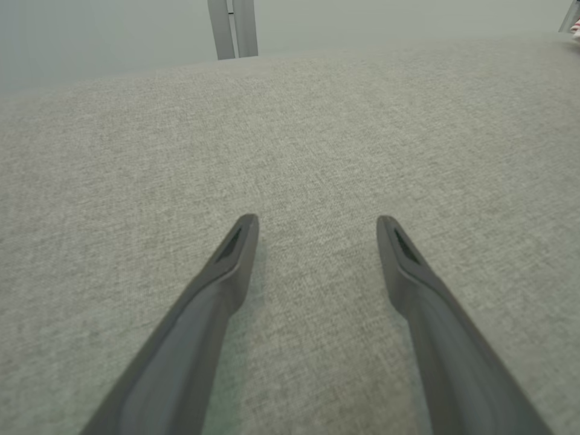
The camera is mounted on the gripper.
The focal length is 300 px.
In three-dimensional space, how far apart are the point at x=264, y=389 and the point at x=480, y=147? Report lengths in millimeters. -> 155 mm.
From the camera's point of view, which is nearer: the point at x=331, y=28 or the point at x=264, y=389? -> The point at x=264, y=389.
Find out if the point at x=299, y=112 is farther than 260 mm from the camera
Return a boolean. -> False
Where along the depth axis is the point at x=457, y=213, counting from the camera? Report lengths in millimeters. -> 119 mm.
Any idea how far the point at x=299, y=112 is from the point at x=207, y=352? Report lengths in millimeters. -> 148 mm.
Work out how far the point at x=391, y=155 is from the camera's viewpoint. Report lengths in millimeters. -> 147 mm.
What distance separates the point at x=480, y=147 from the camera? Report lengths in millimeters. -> 151 mm.
